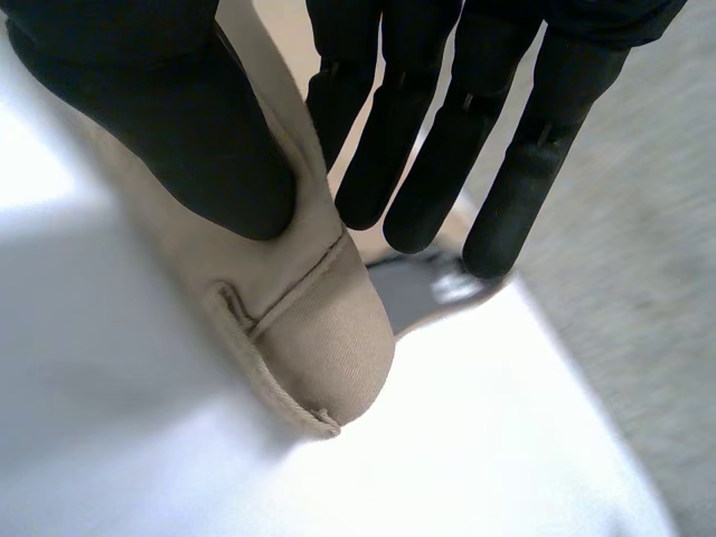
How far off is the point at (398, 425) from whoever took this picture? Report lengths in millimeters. 214 millimeters
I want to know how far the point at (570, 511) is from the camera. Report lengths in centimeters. 30.8 centimeters
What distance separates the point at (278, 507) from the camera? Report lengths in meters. 0.144 meters
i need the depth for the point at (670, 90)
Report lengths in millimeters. 455 millimeters
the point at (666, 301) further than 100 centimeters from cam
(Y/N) N
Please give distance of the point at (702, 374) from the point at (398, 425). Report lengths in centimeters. 46.1 centimeters
